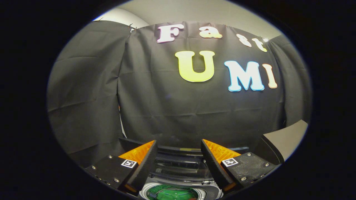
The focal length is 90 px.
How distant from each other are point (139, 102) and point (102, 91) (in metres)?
0.310

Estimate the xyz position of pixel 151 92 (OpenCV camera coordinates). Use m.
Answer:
(-0.220, -0.099, 0.660)

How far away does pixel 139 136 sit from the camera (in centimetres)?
64.7

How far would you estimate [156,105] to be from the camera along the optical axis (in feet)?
2.213

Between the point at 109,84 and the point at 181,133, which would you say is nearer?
the point at 109,84

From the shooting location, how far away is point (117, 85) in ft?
1.887

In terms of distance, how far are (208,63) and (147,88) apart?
0.532 m

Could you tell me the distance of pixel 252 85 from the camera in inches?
22.63

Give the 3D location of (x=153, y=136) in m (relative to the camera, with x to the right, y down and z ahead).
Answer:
(-0.221, 0.307, 0.677)

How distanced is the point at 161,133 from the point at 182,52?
2.544 ft

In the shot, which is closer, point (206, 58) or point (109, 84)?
point (109, 84)

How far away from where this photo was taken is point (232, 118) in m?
0.649

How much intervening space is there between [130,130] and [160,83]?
1.614 ft

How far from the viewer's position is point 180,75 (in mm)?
675

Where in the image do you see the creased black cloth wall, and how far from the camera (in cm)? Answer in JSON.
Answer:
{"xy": [156, 106], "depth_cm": 67.4}

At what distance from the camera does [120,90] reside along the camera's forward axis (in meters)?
0.583

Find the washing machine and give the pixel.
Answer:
(180, 169)

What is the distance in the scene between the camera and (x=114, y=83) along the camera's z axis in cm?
55.0
